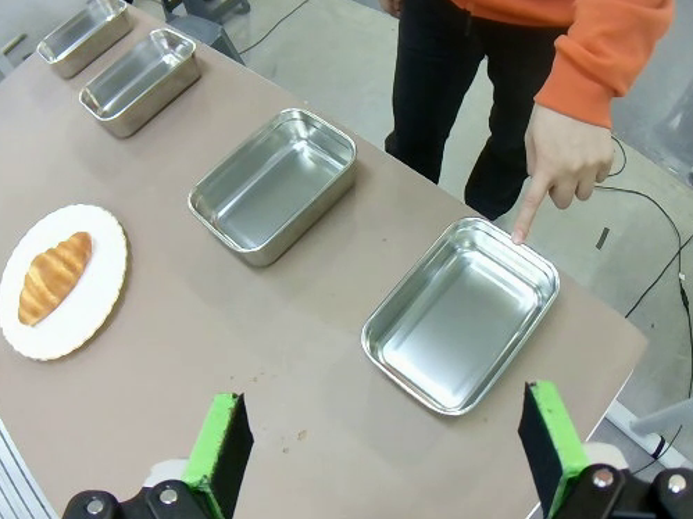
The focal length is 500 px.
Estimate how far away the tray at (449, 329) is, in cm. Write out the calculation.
Physical span ≈ 18.1 cm
Edges: (402, 386), (517, 246)
Span in the image = √((517 - 402)² + (386 - 246)²) = 181 px
Distance from the camera = focal length · physical span / span in the image = 500 · 18.1 / 181 = 50.0 cm
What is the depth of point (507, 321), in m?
0.508
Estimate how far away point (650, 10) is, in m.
0.393
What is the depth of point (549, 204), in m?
1.557
